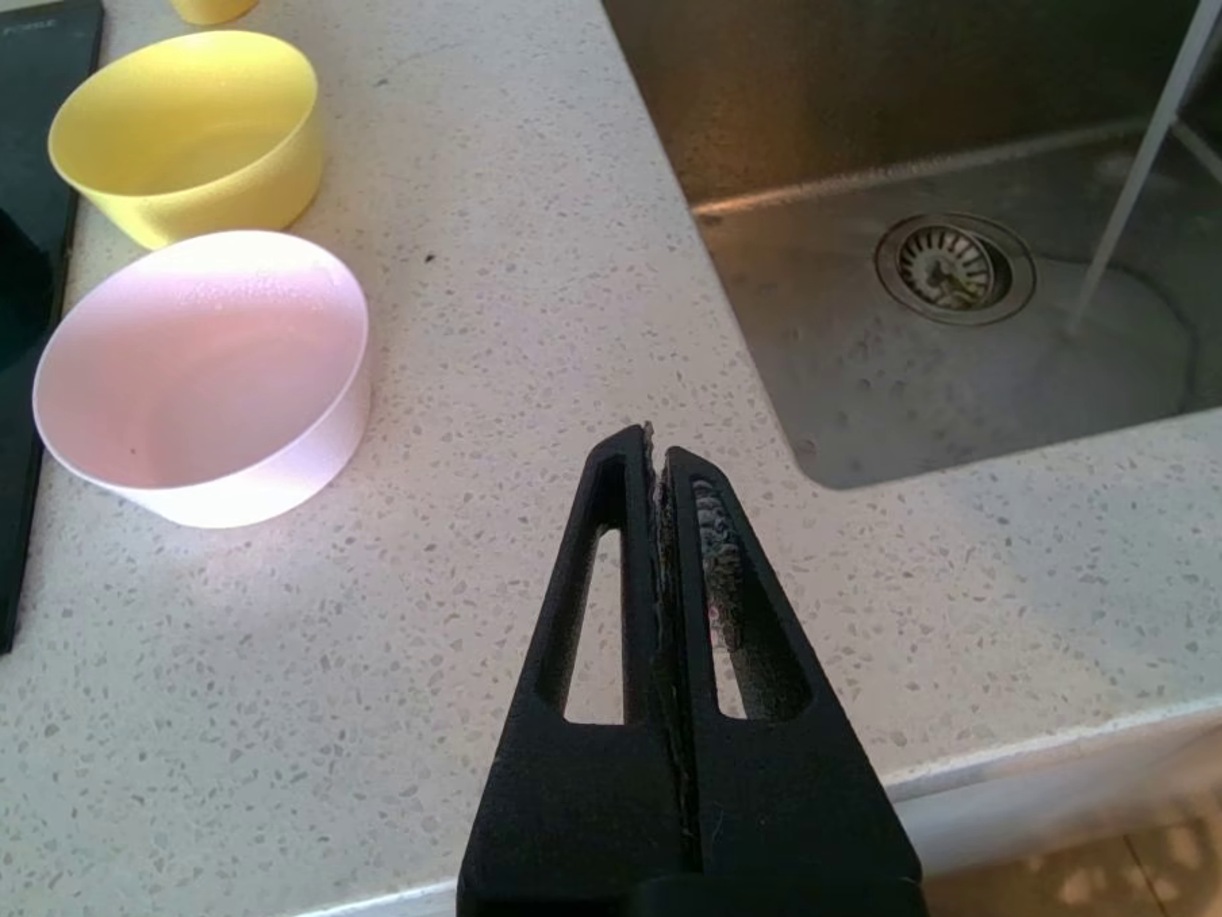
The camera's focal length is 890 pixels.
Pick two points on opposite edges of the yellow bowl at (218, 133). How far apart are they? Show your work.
Physical size ≈ 11.8 cm
Edge pixels: (52, 160), (319, 118)
Apparent size = sqrt((319 - 52)^2 + (160 - 118)^2) = 270 px
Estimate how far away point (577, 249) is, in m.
0.405
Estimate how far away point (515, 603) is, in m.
0.313
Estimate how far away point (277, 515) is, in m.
0.341
